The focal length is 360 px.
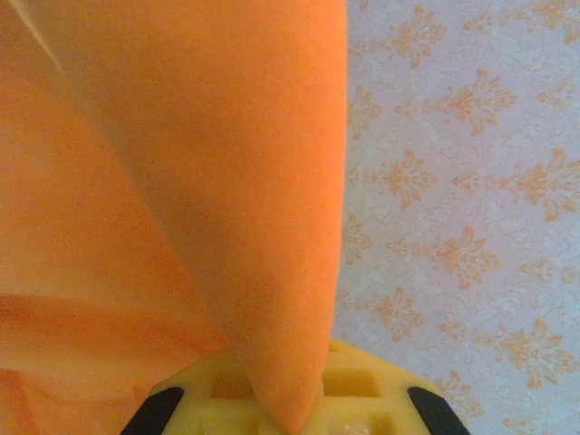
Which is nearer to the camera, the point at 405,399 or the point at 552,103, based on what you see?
the point at 405,399

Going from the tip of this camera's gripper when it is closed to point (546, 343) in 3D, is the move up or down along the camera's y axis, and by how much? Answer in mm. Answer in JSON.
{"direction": "down", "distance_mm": 70}

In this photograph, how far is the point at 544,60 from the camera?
0.280 metres

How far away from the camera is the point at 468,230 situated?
322 millimetres

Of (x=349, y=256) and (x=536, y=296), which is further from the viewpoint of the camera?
(x=349, y=256)

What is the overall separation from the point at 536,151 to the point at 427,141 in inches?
3.57

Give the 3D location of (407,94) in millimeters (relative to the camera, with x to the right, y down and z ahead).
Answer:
(114, -120, 354)

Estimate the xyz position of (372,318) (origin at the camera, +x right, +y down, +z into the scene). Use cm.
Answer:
(8.6, 11.4, 38.7)

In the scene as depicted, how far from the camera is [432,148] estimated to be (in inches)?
13.38

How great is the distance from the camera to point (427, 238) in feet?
1.136

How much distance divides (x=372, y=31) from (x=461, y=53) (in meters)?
0.101

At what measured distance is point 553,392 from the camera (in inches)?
11.24

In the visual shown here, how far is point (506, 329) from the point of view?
0.998ft

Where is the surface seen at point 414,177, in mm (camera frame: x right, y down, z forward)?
(120, -37, 352)

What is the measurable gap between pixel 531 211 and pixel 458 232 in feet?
0.199

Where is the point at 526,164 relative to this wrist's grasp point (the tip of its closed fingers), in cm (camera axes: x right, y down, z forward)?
(19.2, -7.7, 19.7)

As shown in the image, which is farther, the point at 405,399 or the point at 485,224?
the point at 485,224

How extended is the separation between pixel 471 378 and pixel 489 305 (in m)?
0.071

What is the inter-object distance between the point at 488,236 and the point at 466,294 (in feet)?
0.186

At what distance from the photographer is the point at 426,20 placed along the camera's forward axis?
33.9 centimetres

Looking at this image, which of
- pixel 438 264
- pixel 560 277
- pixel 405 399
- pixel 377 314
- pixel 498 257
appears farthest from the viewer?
pixel 377 314

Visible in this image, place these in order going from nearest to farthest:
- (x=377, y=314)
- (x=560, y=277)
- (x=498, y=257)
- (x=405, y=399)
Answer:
(x=405, y=399)
(x=560, y=277)
(x=498, y=257)
(x=377, y=314)

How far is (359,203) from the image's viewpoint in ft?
1.291

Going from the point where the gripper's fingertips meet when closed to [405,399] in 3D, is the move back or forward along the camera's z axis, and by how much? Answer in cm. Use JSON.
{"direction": "back", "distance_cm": 3.3}

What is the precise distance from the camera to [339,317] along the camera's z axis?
0.412 meters

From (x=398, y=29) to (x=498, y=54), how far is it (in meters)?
0.104

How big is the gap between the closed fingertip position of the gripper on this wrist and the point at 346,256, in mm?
319
